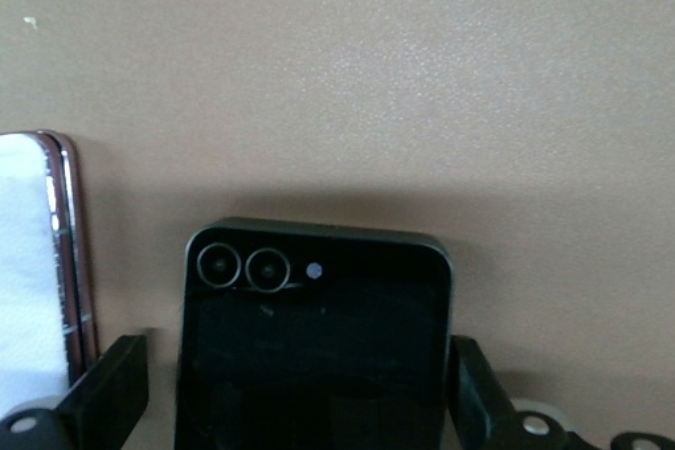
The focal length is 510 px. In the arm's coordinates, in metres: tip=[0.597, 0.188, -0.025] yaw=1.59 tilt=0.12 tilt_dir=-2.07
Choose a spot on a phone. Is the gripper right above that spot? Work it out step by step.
Phone: pixel (316, 324)
Spot straight below the gripper: (298, 349)
Offset right in the picture ≈ 0.010 m
Offset up in the picture ≈ 0.020 m
Picture right, in the arm's axes = (cos(yaw), sin(yaw)) = (cos(1.59), sin(1.59)) = (-0.019, 1.000)
Picture up, in the arm's axes = (-sin(yaw), cos(yaw)) = (-1.000, -0.019)
Move = offset right × picture right + offset up × picture up = 0.010 × (-0.019, 1.000) + 0.020 × (-1.000, -0.019) = (-0.020, 0.010) m
Target = tip + move = (0.597, 0.188) + (-0.020, 0.010) = (0.577, 0.198) m
Length of the move = √((-0.020)² + 0.010²) = 0.022 m
Lined up (within 0.02 m)? 0.022 ≥ 0.02, so no
